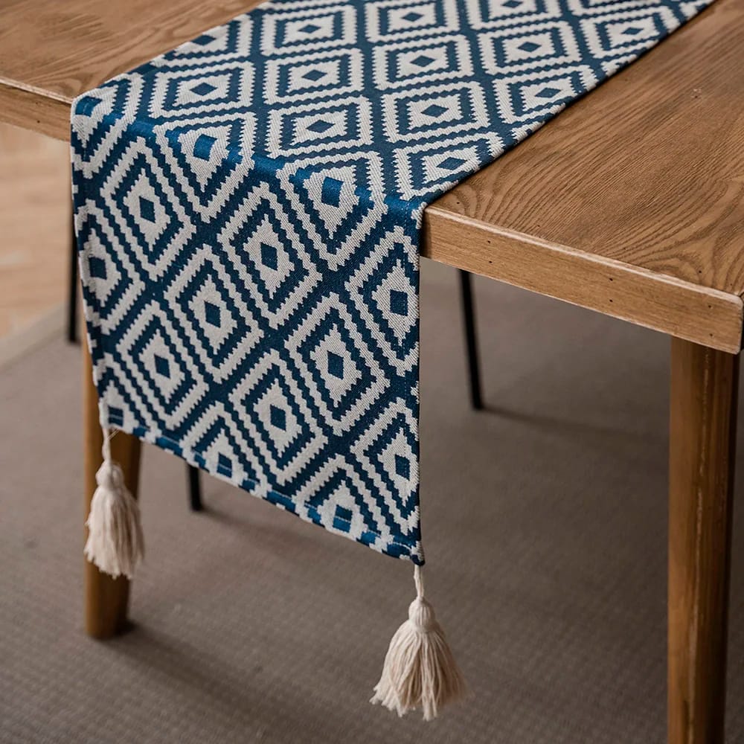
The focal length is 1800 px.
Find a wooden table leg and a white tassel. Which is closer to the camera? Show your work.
Wooden table leg: at (126, 455), depth ~ 178.8 cm
White tassel: at (419, 664), depth ~ 161.1 cm
Depths: 161.1 < 178.8
Closer: white tassel
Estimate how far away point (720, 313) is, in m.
1.347
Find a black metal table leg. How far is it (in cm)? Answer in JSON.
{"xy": [470, 339], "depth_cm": 218.7}
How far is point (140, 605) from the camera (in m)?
1.965
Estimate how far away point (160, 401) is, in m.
1.691
